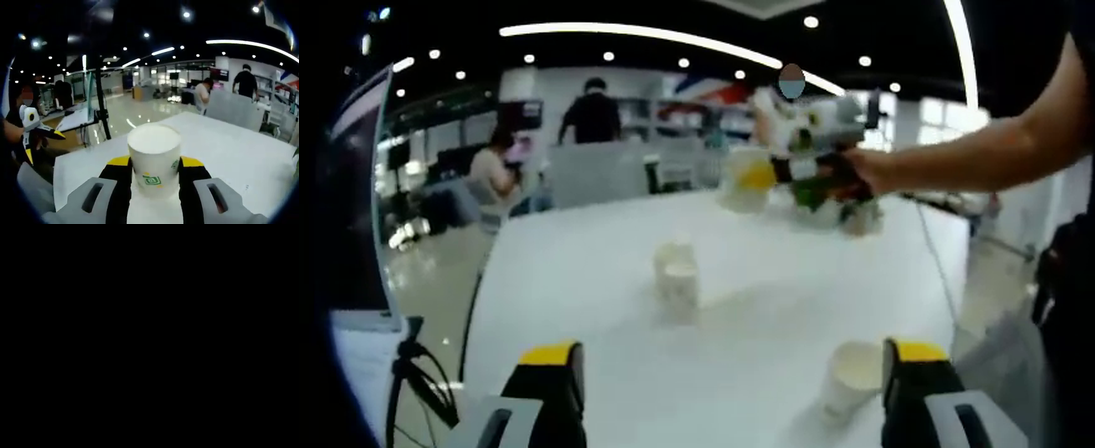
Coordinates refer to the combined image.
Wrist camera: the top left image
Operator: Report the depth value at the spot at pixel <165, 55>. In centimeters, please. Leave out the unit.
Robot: 529
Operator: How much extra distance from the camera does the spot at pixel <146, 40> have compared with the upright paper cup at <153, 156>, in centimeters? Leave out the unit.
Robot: 303
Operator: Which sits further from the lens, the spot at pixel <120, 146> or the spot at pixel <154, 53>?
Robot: spot at pixel <154, 53>
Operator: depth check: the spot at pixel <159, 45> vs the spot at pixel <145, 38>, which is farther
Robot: spot at pixel <159, 45>
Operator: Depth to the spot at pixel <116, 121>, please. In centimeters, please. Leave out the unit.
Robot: 300
